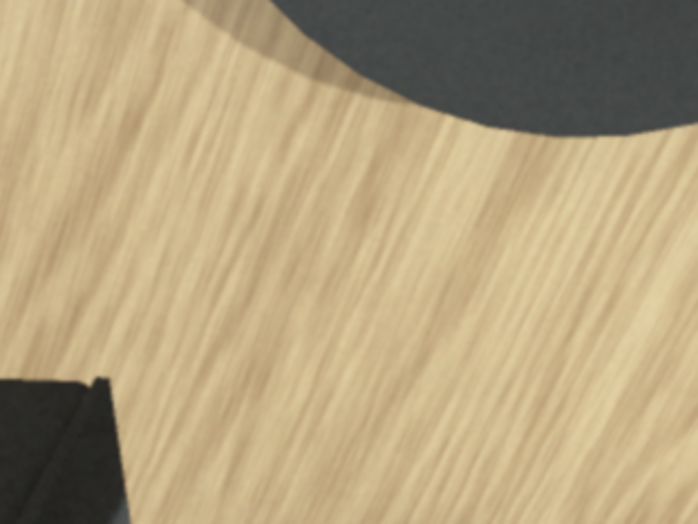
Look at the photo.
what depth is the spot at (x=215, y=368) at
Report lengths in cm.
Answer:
49.8 cm
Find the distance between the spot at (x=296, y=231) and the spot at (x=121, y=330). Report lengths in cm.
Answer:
7.9 cm
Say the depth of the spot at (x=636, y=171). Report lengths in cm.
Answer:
43.6 cm
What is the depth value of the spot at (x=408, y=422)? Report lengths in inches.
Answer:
19.6 in
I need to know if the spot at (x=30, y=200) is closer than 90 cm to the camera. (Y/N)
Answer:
Y
